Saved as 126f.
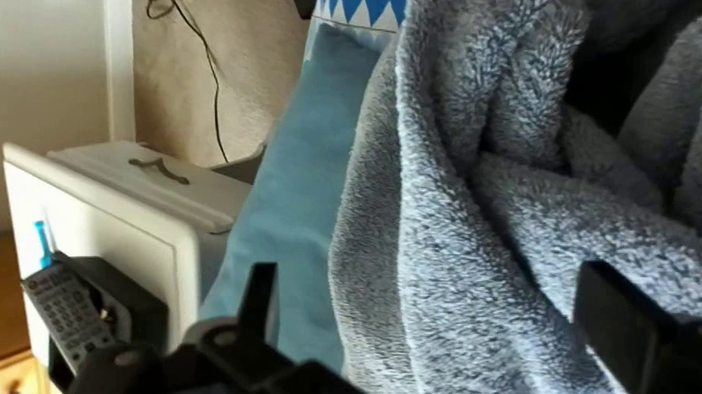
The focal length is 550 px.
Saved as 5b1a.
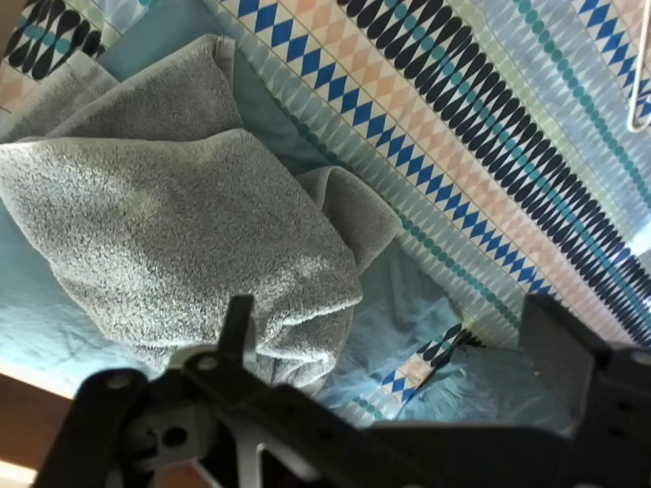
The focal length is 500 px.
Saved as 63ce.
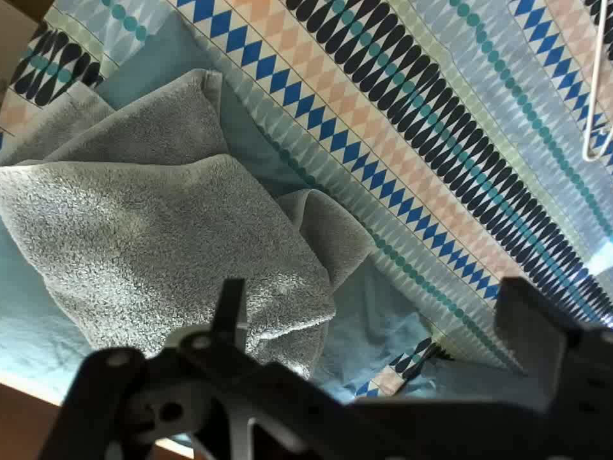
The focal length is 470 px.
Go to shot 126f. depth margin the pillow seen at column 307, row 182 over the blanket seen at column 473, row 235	21.7 cm.
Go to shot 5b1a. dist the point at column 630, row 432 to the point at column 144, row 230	41.8 cm.
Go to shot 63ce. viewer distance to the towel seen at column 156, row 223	46.9 cm.
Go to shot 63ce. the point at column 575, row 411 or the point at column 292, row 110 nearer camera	The point at column 575, row 411.
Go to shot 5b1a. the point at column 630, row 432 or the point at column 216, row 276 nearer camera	The point at column 630, row 432.
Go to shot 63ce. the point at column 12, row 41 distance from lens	57.5 cm.
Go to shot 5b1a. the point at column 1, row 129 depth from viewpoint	48.1 cm.
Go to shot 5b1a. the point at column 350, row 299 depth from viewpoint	52.6 cm.
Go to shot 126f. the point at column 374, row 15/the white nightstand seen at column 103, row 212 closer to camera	The point at column 374, row 15.
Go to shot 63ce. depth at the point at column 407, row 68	65.9 cm.
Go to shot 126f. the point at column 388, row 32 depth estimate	41.1 cm.
